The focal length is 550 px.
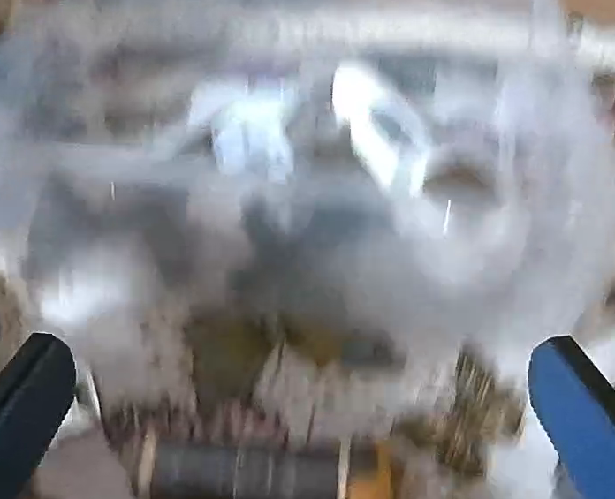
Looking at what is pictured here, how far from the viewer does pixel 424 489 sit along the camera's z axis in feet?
0.492

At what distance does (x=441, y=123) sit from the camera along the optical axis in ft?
0.863

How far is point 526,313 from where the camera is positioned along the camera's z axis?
0.159 meters

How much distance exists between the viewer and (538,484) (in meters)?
0.146

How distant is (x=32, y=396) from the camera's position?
0.288ft

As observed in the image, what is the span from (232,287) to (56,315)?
0.255 ft

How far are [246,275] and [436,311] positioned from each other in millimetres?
63

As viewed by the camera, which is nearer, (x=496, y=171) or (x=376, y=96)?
(x=496, y=171)

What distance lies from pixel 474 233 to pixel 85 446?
141 millimetres

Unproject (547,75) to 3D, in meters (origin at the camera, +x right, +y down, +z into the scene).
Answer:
(0.098, -0.069, 0.198)

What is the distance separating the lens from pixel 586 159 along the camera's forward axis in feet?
0.436

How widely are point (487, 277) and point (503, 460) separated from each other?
5.8 centimetres

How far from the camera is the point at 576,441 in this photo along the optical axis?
0.282ft

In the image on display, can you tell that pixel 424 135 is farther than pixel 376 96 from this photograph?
No

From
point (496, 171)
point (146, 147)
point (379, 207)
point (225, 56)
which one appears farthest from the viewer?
point (225, 56)

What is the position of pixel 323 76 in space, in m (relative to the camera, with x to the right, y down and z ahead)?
(0.009, -0.098, 0.299)

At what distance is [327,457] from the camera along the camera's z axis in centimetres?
15.2

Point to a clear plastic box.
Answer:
(279, 154)
